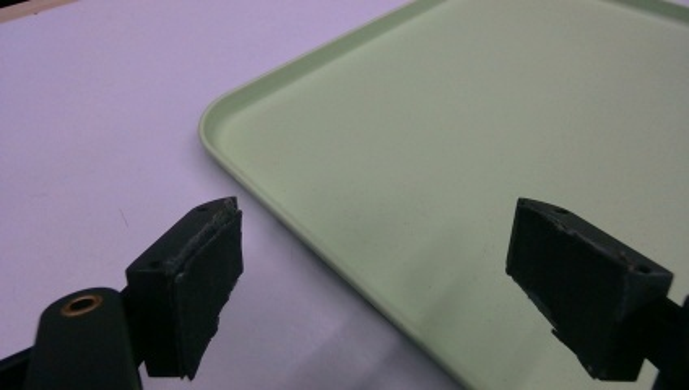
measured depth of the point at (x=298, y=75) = 25 cm
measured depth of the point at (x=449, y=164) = 21 cm
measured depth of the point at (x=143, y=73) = 26 cm
